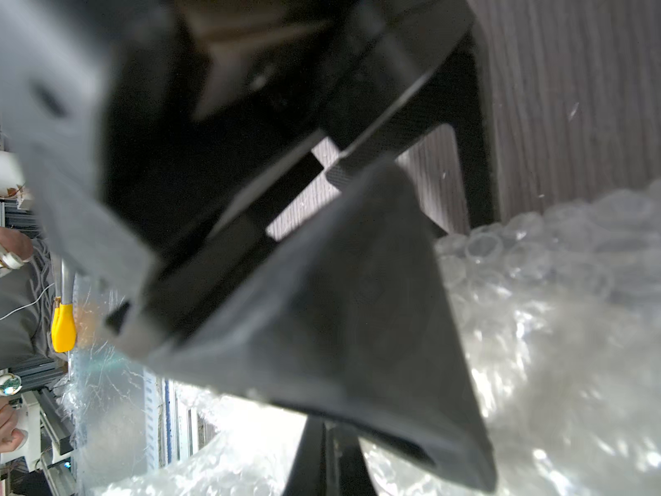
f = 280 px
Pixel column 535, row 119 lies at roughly 0.108 m from the camera.
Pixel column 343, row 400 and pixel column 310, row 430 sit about 0.051 m from each other.
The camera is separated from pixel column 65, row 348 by 0.558 m.
